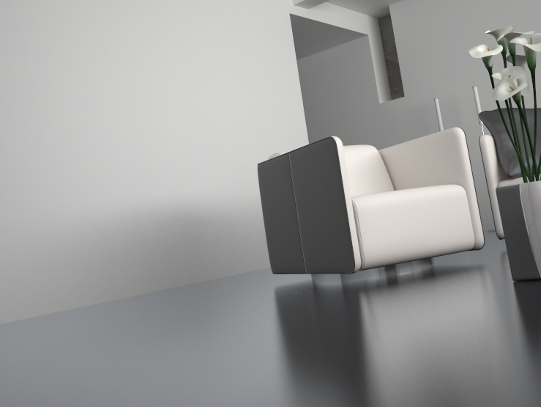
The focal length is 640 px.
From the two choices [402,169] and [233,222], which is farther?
[233,222]

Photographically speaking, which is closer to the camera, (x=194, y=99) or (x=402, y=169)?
(x=402, y=169)

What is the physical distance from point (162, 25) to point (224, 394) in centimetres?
391

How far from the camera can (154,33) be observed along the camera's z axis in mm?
4604

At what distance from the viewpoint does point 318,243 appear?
306 cm

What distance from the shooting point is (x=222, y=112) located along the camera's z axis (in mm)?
5033

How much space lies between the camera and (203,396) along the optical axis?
47.7 inches

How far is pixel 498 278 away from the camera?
2320 millimetres

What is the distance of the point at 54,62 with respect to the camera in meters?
3.95

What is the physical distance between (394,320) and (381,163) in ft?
6.60

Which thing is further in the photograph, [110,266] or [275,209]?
[110,266]

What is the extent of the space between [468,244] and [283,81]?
119 inches

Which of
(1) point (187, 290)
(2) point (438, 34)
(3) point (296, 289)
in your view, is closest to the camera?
(3) point (296, 289)

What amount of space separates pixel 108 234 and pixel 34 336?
4.87 ft

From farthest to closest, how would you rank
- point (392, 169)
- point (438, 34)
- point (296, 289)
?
point (438, 34) → point (392, 169) → point (296, 289)

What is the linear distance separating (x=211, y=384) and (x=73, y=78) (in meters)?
3.18

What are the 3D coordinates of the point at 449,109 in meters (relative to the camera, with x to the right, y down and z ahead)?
(1.81, -0.94, 6.42)

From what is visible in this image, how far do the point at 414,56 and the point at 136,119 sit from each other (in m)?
3.45

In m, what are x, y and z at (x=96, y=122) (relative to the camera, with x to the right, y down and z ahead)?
(-1.12, -0.52, 4.14)

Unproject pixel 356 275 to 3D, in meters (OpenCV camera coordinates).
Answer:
(0.41, 0.33, 3.08)

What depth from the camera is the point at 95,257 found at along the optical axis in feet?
13.2

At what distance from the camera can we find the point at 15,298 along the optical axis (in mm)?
3608

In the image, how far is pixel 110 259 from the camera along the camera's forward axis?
161 inches
